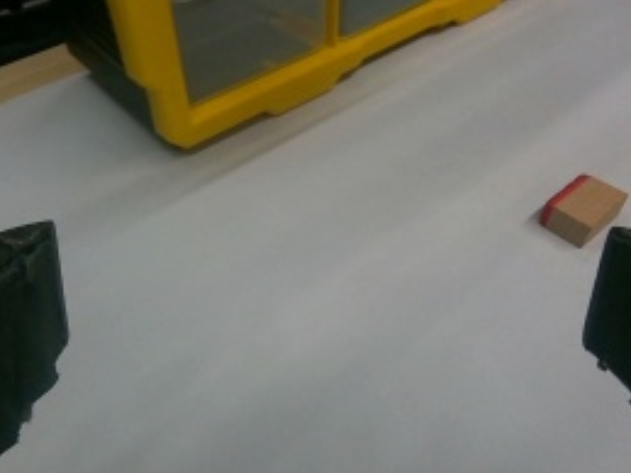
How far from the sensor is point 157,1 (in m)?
0.244

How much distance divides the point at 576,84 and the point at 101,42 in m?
0.315

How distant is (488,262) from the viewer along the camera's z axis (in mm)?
263

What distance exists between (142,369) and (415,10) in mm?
322

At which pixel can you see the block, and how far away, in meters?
(588, 210), 0.266 meters

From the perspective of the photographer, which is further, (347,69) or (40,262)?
(347,69)

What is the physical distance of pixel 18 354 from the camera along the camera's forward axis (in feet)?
0.233

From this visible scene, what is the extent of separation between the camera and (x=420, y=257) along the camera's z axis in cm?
26.5

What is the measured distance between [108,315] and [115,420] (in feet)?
0.170

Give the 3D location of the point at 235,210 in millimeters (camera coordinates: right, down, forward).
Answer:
(-44, -14, 287)

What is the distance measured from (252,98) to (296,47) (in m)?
0.048

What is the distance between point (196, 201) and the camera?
0.292 metres

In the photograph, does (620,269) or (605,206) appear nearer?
(620,269)

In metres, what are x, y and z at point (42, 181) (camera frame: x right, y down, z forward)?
(-0.163, -0.033, 0.303)

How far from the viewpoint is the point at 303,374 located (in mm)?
221

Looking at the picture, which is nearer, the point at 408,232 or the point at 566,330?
the point at 566,330

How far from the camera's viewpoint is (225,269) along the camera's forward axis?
0.259 m

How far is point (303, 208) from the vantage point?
0.288 m
